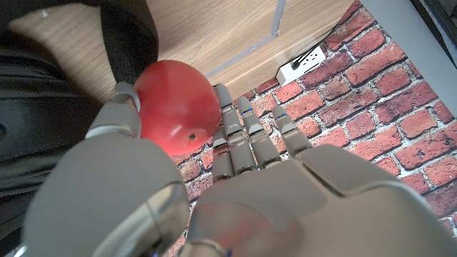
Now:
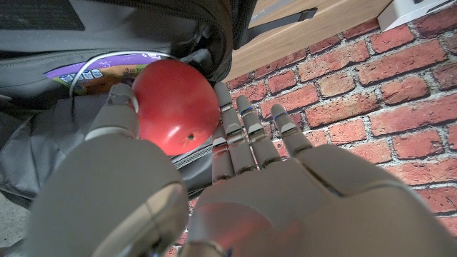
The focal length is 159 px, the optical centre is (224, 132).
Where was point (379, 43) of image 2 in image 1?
[281, 95]
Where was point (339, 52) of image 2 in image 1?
[255, 104]
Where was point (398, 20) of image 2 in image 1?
[287, 80]
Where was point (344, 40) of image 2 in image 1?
[257, 94]
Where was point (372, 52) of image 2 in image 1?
[278, 102]
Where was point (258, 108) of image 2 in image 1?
[199, 160]
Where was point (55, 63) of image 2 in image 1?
out of view
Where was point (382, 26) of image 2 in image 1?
[280, 82]
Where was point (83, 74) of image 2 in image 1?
out of view
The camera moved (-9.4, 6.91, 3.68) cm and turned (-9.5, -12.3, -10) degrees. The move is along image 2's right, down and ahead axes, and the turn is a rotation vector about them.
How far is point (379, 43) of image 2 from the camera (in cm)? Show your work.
Match in image 1: (281, 95)
Lens distortion: small, but non-square pixels can throw off triangulation
Estimated depth ~ 44.9 cm
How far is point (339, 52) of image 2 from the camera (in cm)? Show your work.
Match in image 1: (255, 104)
Lens distortion: small, but non-square pixels can throw off triangulation
Estimated depth ~ 48.2 cm
